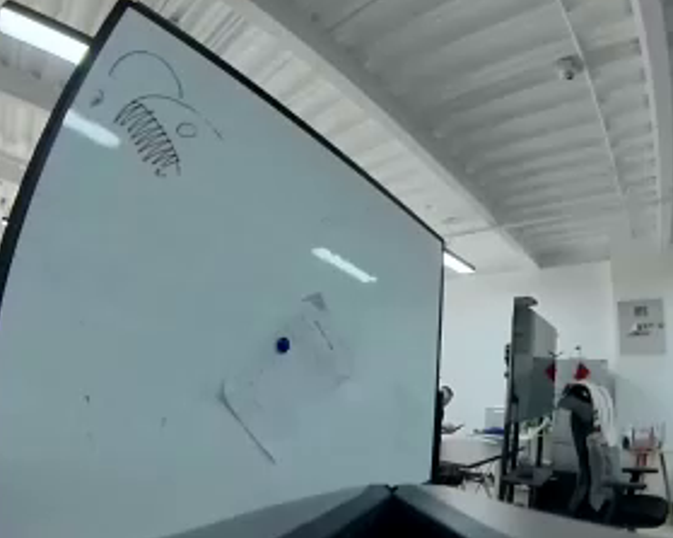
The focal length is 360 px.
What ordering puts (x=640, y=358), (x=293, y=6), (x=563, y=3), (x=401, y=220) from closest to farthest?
(x=401, y=220) < (x=563, y=3) < (x=293, y=6) < (x=640, y=358)

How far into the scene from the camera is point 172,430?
0.552 m

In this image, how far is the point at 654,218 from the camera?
2757 mm

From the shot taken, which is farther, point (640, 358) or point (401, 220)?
point (640, 358)

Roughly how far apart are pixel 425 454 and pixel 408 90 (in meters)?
2.099

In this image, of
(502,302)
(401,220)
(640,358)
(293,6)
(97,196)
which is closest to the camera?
(97,196)

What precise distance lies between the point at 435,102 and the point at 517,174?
1015 mm

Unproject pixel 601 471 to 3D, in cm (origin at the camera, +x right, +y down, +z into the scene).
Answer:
(166.0, 127.4, 174.3)

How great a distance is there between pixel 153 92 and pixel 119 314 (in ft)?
1.237

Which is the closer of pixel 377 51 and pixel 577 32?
pixel 577 32

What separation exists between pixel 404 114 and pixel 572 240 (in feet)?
7.978

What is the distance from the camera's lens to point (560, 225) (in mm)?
3218

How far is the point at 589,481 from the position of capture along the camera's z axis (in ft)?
5.836

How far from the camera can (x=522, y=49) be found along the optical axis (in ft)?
5.646

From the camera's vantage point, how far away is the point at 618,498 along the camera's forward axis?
175.9cm

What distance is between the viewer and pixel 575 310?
3.501 meters

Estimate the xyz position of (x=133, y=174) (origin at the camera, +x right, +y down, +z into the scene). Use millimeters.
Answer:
(-326, -153, 548)

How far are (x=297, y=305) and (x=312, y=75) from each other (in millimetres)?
1881

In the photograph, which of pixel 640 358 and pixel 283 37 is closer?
pixel 283 37

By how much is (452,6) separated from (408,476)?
84.42 inches

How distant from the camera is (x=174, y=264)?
593 millimetres

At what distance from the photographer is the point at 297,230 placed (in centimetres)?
82.4

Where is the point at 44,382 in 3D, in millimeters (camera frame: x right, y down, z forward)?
(-403, 147, 419)
